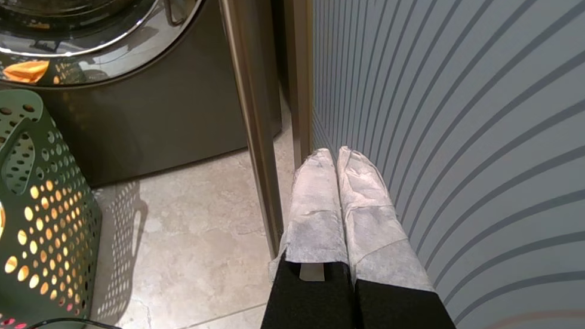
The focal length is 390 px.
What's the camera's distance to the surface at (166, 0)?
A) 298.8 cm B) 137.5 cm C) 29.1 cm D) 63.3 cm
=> D
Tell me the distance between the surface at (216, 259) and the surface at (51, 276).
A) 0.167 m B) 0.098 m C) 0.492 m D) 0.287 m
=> D
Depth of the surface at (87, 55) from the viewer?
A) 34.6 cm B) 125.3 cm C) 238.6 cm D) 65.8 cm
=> D
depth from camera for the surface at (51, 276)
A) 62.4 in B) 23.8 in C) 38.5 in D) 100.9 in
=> B
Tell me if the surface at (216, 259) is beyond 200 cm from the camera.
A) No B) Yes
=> A
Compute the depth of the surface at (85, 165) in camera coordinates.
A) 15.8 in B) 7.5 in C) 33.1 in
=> C
